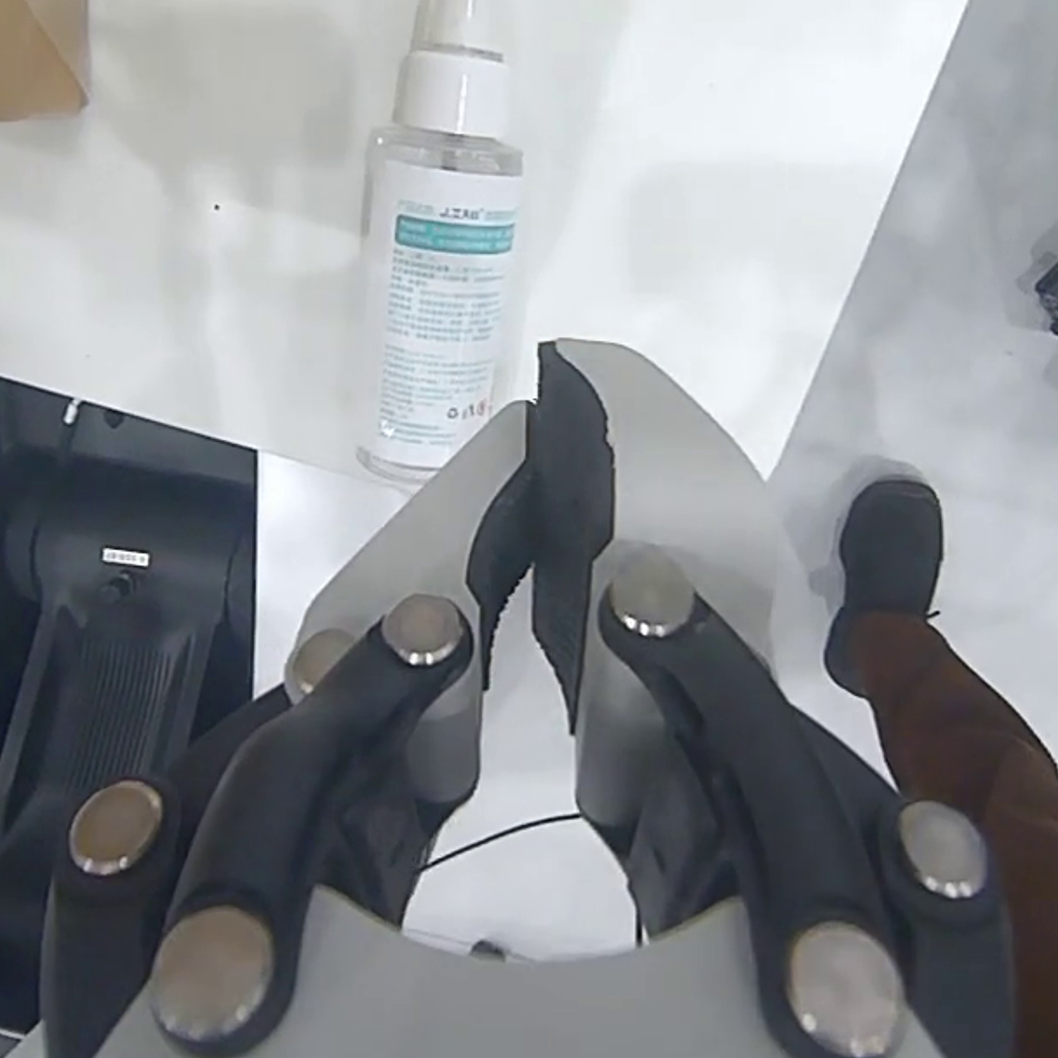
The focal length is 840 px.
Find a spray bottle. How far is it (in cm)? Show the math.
Position in the image: (444, 181)
Edges: (368, 208), (516, 218)
Size in the image = sqrt((516 - 368)**2 + (218 - 208)**2) = 148 px
Actual size ~ 3.9 cm
Depth = focal length * actual size / size in the image = 840 * 3.9 / 148 = 22.1 cm
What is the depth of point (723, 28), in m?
0.22
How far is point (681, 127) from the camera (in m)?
0.23
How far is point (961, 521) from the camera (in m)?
0.95
